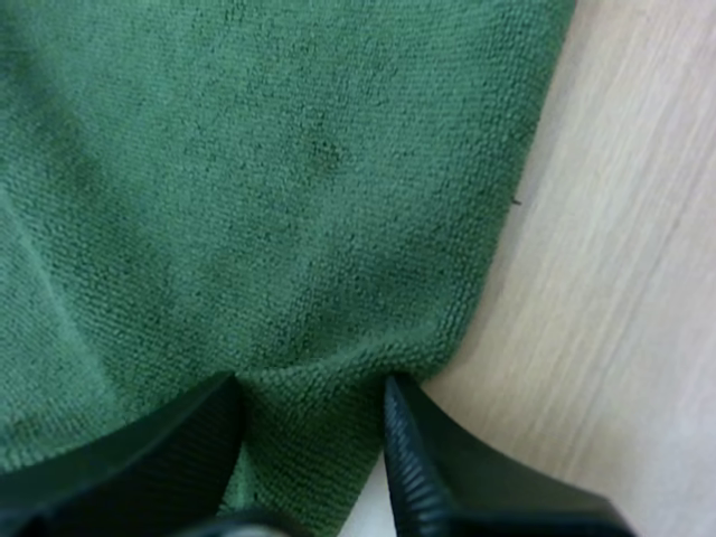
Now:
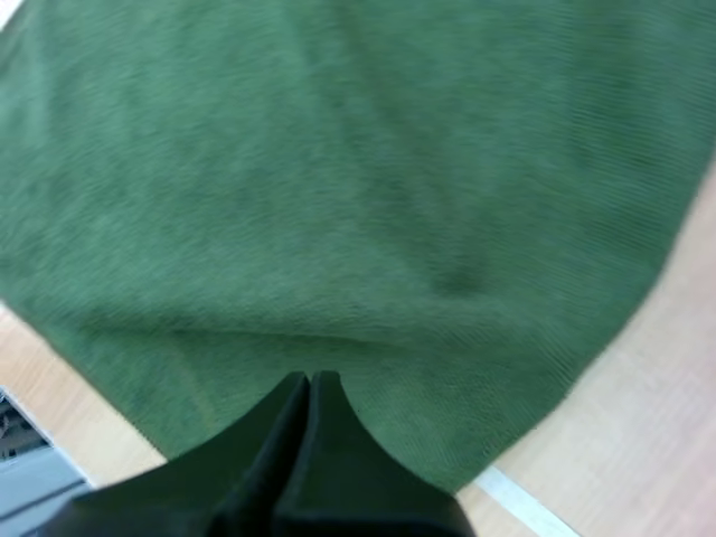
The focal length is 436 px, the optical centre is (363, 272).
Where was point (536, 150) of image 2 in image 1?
out of view
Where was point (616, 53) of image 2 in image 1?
out of view
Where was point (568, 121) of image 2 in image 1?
out of view
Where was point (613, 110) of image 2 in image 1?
out of view
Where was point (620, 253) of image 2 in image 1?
out of view
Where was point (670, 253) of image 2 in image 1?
out of view
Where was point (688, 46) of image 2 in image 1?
out of view
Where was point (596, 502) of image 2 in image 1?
out of view
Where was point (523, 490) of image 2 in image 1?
out of view
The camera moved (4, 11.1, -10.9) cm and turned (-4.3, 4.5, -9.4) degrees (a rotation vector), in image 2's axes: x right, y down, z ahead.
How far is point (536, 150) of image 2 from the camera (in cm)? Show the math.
In image 1: out of view, so can't triangulate
Depth by eye ≈ 20.4 cm
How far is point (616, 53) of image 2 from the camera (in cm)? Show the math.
In image 1: out of view, so can't triangulate
Depth by eye ≈ 19.9 cm
